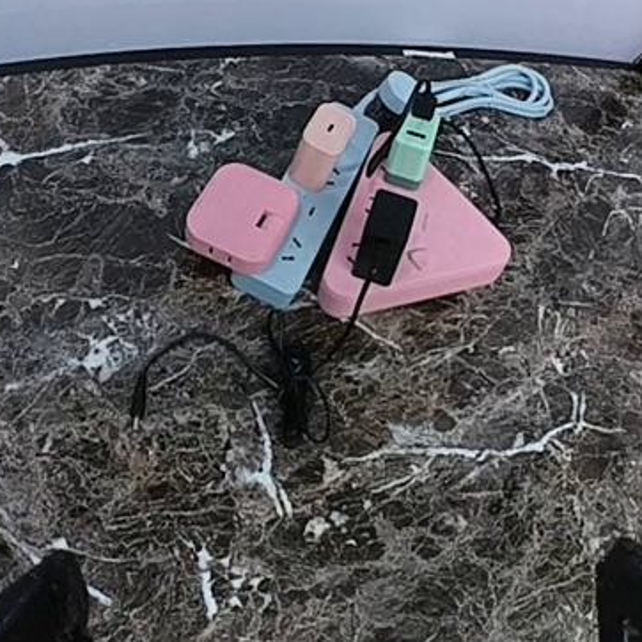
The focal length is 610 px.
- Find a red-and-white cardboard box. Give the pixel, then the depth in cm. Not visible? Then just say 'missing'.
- missing
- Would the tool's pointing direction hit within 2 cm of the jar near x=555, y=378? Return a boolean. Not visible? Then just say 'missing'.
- missing
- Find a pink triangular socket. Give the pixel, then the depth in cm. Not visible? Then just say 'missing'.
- x=453, y=243, 40.5 cm
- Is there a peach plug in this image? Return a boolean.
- True
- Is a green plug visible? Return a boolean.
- True
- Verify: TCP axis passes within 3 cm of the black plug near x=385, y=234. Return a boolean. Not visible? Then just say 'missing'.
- False
